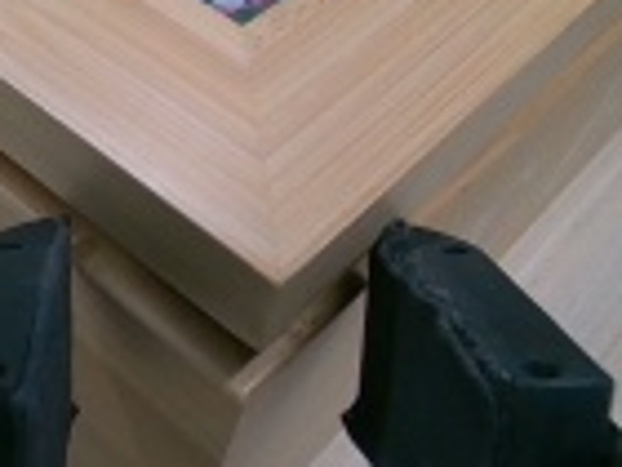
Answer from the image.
Input: What depth would a depth sensor at the camera report for the box @ (x=157, y=95)?
Options: 18.7 cm | 9.7 cm | 2.6 cm | 5.0 cm
Output: 9.7 cm
Input: What depth would a depth sensor at the camera report for the spot at pixel (x=175, y=300)?
Options: 15.2 cm | 8.8 cm
Output: 8.8 cm
Input: What depth would a depth sensor at the camera report for the spot at pixel (x=539, y=220)?
Options: 34.6 cm | 22.5 cm
Output: 22.5 cm
